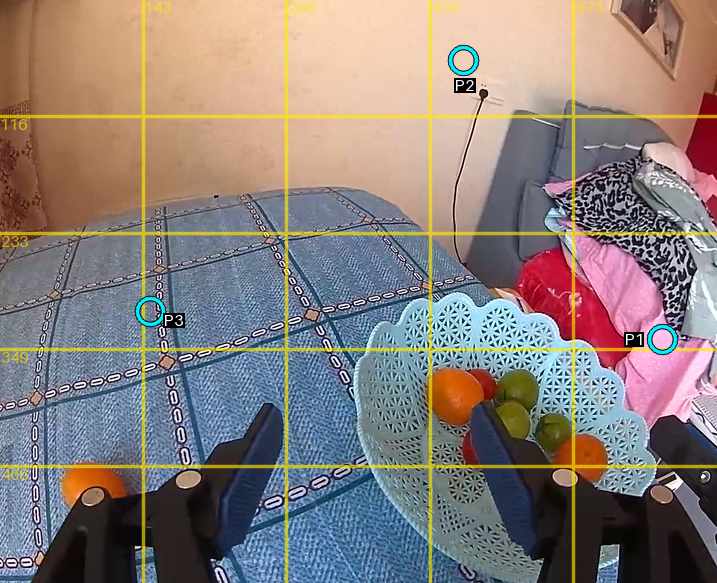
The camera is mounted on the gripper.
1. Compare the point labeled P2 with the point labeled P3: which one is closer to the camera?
The point labeled P3
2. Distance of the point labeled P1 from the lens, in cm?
80.4 centimetres
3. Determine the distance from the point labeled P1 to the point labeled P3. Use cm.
125.7 centimetres
